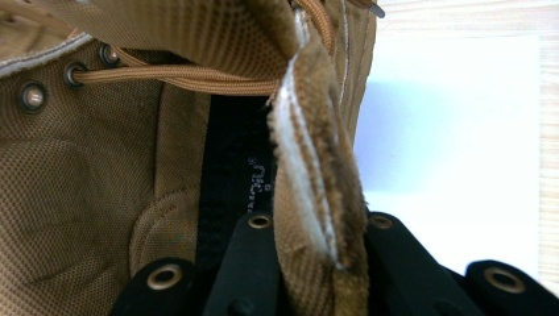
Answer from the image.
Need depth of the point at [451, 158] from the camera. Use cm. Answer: Approximately 33.6 centimeters
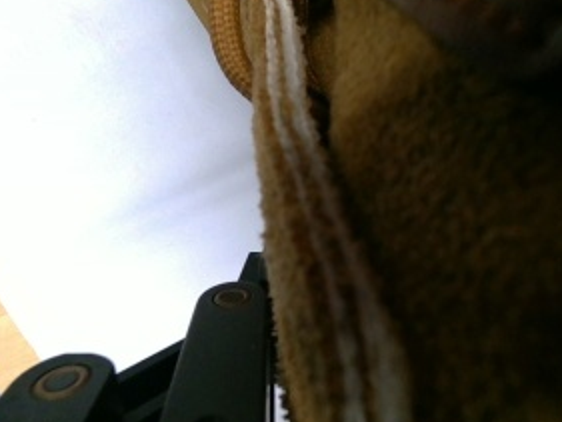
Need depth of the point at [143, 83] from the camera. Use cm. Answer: Approximately 17.2 centimeters
